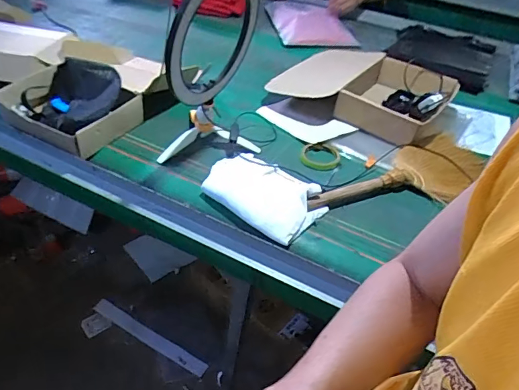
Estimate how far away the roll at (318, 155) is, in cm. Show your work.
Edges: (300, 157), (340, 157)
Actual size ≈ 9.1 cm
Apparent size = 340 − 300 = 40 px
Focal length ≈ 420 px
Distance from the camera = focal length × actual size ÷ apparent size = 420 × 9.1 ÷ 40 = 95.5 cm
